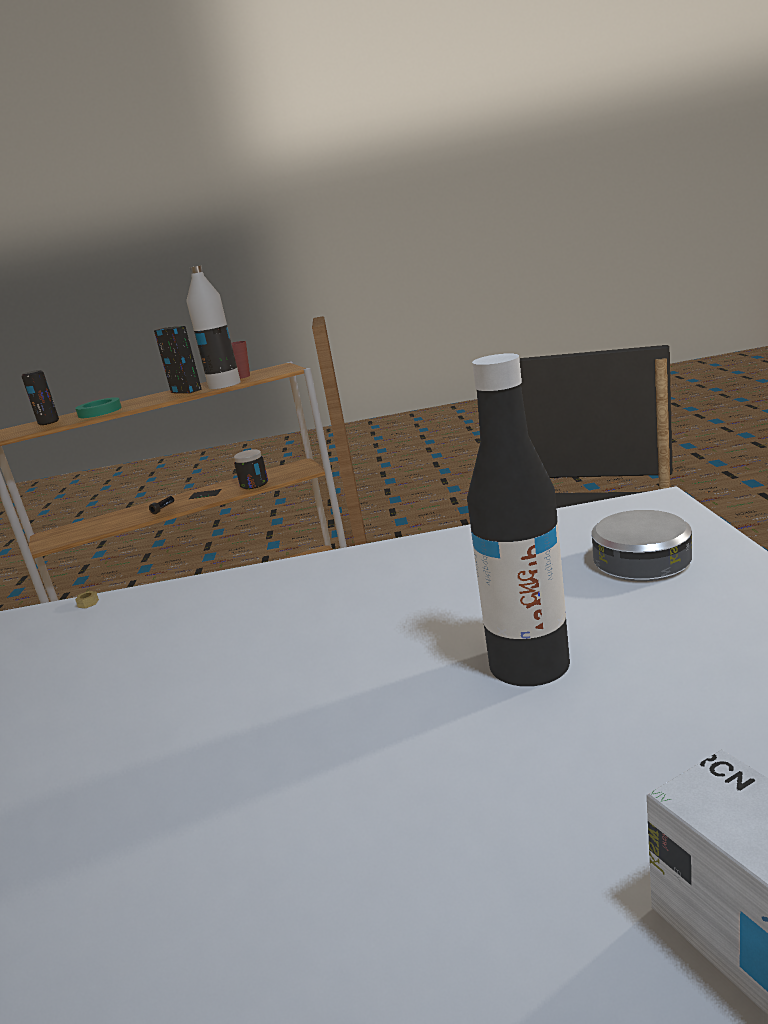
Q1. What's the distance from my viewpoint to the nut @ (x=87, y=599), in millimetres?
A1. approx. 781 millimeters

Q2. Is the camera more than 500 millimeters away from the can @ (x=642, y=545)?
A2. yes

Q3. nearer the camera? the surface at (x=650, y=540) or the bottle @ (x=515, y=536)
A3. the bottle @ (x=515, y=536)

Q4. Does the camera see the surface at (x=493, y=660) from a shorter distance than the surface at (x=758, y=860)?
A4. no

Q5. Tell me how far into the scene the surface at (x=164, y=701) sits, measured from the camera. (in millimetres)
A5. approx. 592 millimeters

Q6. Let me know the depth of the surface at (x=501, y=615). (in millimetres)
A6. approx. 516 millimeters

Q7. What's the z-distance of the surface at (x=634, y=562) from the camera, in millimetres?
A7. approx. 634 millimeters

